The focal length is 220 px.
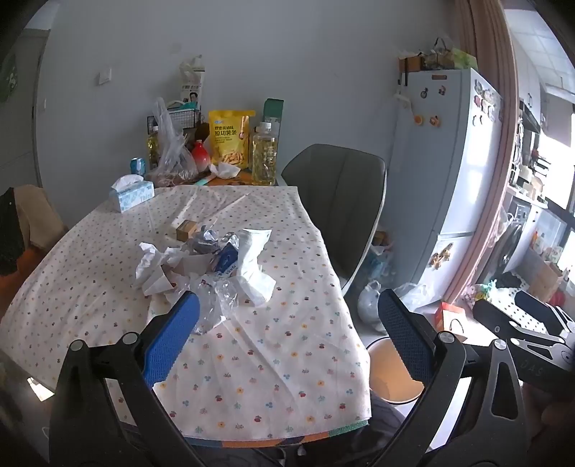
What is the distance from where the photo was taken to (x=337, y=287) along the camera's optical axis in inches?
14.32

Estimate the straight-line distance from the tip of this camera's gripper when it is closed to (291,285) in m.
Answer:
0.229

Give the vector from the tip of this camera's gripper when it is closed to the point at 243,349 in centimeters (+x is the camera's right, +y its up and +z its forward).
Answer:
(-5.4, -11.2, 10.9)

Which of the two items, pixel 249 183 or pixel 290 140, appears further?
pixel 290 140

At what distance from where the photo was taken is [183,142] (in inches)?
28.94

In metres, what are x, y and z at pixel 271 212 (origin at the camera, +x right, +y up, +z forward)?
(-0.043, 0.046, 0.594)

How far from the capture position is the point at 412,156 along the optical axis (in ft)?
3.474

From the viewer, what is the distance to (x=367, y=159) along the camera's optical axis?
2.761 feet

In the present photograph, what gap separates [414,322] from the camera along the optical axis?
76mm

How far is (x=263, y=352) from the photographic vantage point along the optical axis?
9.41 inches

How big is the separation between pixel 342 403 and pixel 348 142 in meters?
1.264

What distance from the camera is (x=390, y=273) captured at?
1.226 meters

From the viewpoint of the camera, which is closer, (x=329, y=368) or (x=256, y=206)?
(x=329, y=368)

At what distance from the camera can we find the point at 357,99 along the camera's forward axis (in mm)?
1069

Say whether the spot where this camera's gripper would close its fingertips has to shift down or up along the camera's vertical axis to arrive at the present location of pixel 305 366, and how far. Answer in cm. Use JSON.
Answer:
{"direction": "down", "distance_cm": 12.7}

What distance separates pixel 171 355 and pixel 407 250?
4.339 feet

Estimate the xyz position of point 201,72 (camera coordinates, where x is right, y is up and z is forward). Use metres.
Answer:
(-0.420, 0.769, 0.819)

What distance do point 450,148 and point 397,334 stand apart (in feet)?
3.605

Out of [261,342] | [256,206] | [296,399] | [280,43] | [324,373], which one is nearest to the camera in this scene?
[296,399]

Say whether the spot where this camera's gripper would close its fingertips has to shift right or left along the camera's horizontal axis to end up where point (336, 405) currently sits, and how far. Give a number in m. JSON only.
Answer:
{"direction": "right", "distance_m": 0.053}

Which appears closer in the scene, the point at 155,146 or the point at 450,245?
the point at 155,146

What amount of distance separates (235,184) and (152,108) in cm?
51.9

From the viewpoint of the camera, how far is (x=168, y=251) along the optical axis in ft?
0.960

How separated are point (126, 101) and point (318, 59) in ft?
3.649

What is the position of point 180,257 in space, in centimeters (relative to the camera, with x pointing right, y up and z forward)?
(-16.5, -4.2, 31.4)

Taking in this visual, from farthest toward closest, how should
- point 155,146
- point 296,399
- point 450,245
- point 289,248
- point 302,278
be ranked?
point 450,245, point 155,146, point 289,248, point 302,278, point 296,399

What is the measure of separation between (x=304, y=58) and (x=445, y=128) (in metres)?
0.818
